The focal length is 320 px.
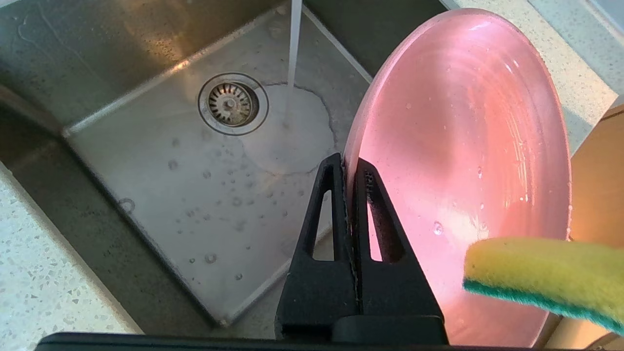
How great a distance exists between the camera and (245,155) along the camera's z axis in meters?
0.53

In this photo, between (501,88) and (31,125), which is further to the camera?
(31,125)

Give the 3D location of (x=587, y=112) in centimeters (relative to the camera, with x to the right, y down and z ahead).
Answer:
(34.7, -8.0, 40.3)

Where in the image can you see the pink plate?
(463, 121)

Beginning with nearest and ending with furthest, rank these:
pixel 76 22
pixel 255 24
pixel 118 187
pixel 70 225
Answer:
1. pixel 70 225
2. pixel 76 22
3. pixel 118 187
4. pixel 255 24

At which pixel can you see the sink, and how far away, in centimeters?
(170, 161), 50.3 centimeters

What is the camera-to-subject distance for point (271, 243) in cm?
49.7

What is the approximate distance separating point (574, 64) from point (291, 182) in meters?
0.42

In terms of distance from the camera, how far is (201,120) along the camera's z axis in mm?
532

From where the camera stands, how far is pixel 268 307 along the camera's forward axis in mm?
460

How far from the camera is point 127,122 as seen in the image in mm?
507

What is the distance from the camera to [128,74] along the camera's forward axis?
48.6cm

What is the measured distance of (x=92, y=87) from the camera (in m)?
0.45

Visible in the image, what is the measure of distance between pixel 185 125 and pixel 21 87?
200 millimetres

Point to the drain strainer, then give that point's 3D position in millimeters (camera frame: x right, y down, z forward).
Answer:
(233, 104), at (-136, -124, 551)

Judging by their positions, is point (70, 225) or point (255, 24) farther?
point (255, 24)

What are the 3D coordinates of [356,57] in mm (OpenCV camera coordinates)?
(81, -223, 602)

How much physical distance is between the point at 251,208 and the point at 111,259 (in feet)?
0.72

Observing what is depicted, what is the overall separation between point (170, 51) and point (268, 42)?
0.17 meters

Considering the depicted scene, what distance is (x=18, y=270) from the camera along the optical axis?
24.2 centimetres
